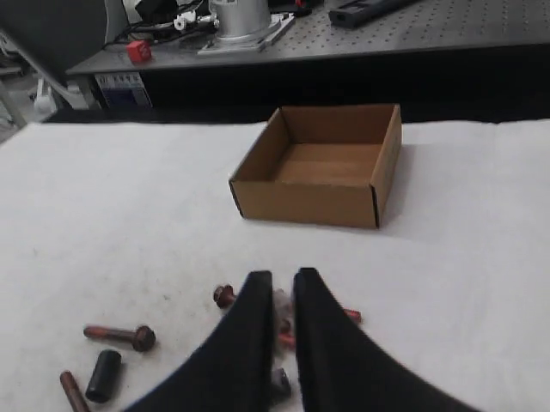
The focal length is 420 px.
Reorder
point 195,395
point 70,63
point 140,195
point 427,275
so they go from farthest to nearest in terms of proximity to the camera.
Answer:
point 70,63
point 140,195
point 427,275
point 195,395

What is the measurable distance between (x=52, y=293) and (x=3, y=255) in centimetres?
12.1

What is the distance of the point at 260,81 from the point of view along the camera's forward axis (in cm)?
69.4

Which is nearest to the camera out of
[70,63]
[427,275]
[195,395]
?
[195,395]

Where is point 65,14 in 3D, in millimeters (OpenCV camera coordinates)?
(-601, -490, 1199)

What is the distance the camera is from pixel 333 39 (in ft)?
2.219

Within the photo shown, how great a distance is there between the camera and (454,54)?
546mm

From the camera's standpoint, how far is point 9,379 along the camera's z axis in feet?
1.119

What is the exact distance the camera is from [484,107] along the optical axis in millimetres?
523

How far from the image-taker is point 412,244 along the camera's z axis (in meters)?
0.355

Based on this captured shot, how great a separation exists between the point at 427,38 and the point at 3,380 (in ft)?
2.017

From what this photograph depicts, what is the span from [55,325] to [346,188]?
28.5 cm

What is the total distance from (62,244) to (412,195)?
37.9cm

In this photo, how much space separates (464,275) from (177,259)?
0.254 m

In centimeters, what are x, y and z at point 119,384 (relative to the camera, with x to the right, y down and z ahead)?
(-11.8, 14.6, 31.4)

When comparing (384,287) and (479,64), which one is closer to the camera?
(384,287)

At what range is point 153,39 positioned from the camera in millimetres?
887

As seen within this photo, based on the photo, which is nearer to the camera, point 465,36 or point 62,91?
point 465,36

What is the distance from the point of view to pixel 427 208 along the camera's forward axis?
385mm

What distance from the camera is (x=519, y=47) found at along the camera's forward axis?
0.512 m

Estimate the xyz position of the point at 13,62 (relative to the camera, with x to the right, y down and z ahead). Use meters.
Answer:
(-2.308, -1.092, 3.693)

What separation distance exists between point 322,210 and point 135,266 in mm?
191

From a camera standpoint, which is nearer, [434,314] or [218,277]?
[434,314]
